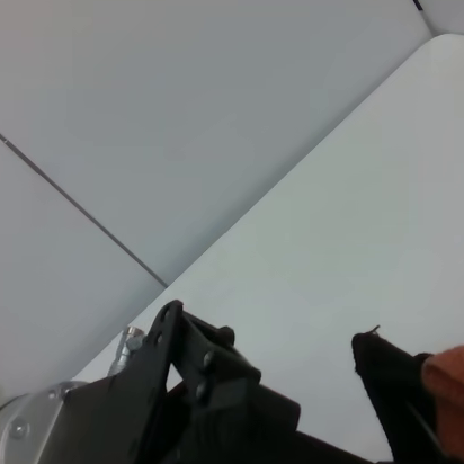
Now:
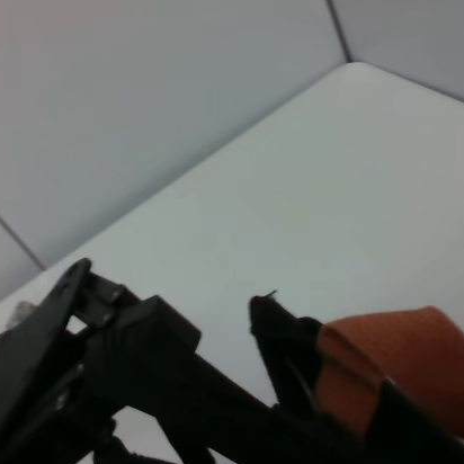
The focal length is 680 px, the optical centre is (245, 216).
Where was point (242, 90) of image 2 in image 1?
[329, 84]
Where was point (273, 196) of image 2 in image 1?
[373, 181]
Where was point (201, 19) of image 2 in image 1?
[277, 22]
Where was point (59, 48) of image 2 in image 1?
[148, 75]
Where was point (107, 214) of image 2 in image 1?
[216, 226]
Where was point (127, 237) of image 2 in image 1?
[238, 244]
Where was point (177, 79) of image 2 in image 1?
[263, 84]
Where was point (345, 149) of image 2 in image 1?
[441, 121]
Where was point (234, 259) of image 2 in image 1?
[343, 248]
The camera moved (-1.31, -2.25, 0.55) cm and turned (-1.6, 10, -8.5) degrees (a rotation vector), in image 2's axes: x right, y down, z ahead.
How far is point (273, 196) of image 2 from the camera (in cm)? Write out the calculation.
Match in image 1: (373, 181)
Lens distortion: small
Corrected for the turn = (373, 181) rotated by (1.6, -10, 8.5) degrees = (258, 173)
Parallax in y = 173 - 196 = -23 px
Pixels from centre = 173 - 216 = -43 px
Depth = (focal length × move down - pixels from centre × move ahead) / parallax = (680 × (-2.25) - (-43) × 0.55) / (-23) = (-1530 - (-23.65)) / (-23) = -1506.35 / (-23) = 65.5 cm
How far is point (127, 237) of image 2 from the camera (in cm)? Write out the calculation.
Match in image 1: (238, 244)
Lens distortion: small
Corrected for the turn = (238, 244) rotated by (1.6, -10, 8.5) degrees = (116, 215)
Parallax in y = 215 - 237 = -22 px
Pixels from centre = 215 - 216 = -1 px
Depth = (focal length × move down - pixels from centre × move ahead) / parallax = (680 × (-2.25) - (-1) × 0.55) / (-22) = (-1530 - (-0.55)) / (-22) = -1529.45 / (-22) = 69.5 cm
